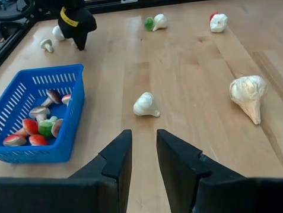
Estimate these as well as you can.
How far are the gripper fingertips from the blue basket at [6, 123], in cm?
roughly 24.3 centimeters

